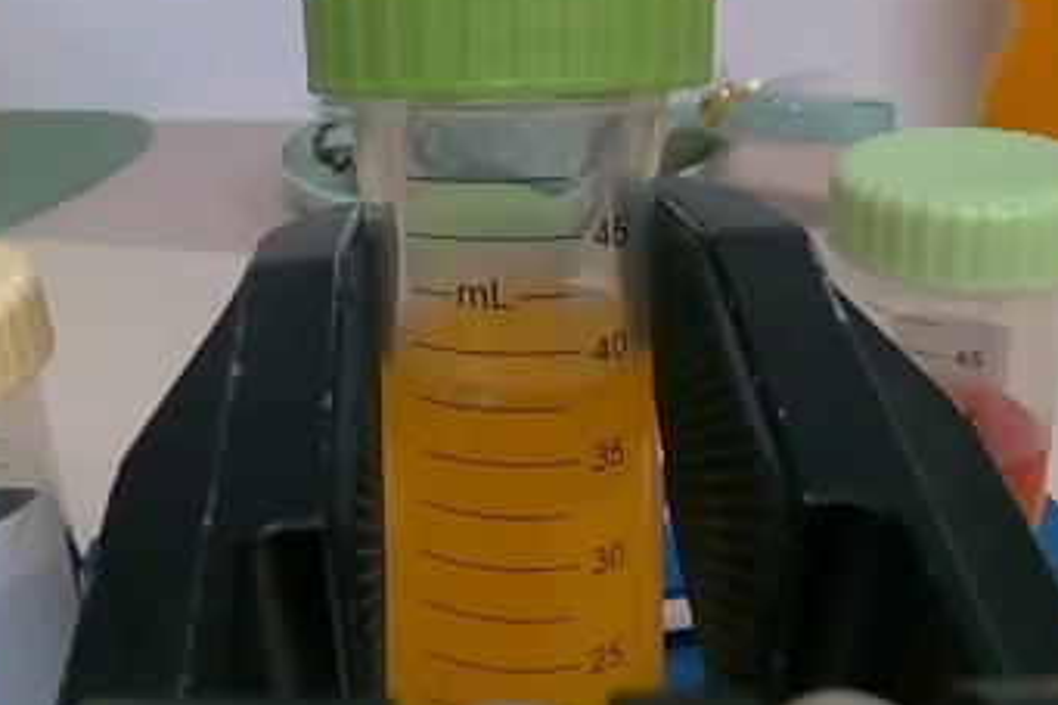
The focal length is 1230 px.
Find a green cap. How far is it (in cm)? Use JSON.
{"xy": [603, 10], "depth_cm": 9.3}
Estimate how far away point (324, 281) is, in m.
0.093
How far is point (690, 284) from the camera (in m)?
0.095
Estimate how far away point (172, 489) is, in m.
0.068
